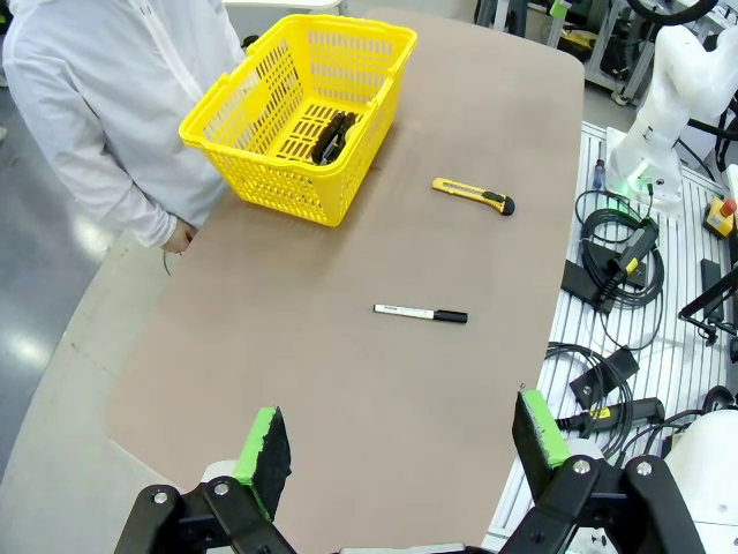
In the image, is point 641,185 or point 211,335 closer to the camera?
point 211,335

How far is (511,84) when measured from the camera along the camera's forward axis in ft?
2.668

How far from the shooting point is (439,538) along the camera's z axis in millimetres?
467

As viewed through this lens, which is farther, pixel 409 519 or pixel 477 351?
pixel 477 351

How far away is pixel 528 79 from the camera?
823 mm

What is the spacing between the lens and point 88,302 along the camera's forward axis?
1616 mm

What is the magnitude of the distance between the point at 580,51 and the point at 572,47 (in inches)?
2.07

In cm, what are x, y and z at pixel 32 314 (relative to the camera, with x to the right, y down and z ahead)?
(-166.2, 16.6, 161.0)

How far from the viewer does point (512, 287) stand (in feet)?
2.011

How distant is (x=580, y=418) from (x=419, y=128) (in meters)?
0.608

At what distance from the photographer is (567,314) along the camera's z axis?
74.2cm

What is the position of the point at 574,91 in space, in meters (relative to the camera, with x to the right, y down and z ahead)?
(0.479, -0.434, 0.808)

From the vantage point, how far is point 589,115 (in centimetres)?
193.9

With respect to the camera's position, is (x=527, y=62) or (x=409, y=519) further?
(x=527, y=62)

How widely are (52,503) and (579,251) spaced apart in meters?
2.100

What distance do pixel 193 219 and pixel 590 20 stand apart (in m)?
2.564

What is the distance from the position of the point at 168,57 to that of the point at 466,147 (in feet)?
1.812

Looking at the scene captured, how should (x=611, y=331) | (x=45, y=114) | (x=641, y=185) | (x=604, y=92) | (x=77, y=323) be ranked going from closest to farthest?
1. (x=45, y=114)
2. (x=611, y=331)
3. (x=641, y=185)
4. (x=77, y=323)
5. (x=604, y=92)

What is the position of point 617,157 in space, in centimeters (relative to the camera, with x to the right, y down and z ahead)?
(60.7, -29.8, 85.2)

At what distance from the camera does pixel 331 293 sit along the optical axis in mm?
619

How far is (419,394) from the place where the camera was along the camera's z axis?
0.552 metres

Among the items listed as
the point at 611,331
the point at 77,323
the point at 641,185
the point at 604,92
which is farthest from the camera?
the point at 604,92
